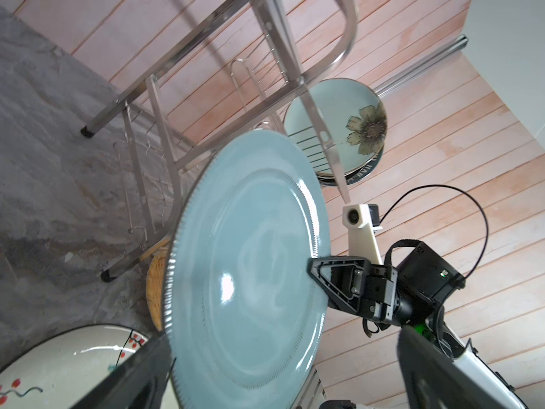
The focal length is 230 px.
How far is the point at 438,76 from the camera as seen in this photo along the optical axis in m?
0.83

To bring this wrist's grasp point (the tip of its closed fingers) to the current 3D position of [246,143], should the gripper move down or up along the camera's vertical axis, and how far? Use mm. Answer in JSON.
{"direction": "up", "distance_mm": 94}

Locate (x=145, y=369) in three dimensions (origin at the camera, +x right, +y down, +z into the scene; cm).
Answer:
(-4.2, 5.2, 7.7)

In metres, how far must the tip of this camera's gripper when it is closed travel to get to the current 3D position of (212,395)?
0.08

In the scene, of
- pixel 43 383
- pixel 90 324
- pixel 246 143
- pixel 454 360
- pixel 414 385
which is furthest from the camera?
pixel 454 360

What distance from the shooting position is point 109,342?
26.5 centimetres

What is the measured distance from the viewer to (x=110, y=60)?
496 mm

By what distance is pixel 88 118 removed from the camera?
1.350 feet

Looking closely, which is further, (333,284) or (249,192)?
(333,284)

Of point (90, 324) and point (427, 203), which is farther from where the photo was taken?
point (427, 203)

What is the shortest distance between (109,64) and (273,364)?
1.992 ft

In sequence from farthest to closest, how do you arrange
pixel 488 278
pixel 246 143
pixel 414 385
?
pixel 488 278
pixel 246 143
pixel 414 385

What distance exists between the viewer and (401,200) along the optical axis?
31.08 inches

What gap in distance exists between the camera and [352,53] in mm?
719

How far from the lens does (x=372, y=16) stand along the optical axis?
0.64 meters

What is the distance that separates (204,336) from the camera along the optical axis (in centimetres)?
14.1

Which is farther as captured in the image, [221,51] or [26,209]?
[221,51]

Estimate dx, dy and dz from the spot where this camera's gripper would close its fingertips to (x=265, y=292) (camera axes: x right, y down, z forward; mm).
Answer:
(-9, 19, 108)

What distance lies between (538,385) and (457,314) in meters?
0.23

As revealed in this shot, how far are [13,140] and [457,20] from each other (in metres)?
1.15

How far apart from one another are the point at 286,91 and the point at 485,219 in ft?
2.58

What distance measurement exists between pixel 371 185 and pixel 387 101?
31.8 centimetres

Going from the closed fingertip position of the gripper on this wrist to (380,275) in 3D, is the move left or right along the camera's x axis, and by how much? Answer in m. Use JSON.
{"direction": "right", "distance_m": 0.134}

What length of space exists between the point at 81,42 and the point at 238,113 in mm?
382

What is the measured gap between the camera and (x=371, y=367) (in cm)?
71.0

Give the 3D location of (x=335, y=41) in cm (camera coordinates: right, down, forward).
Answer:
(18.4, -43.9, 66.7)

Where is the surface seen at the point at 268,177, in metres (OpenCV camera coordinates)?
(-0.003, -0.022, 0.198)
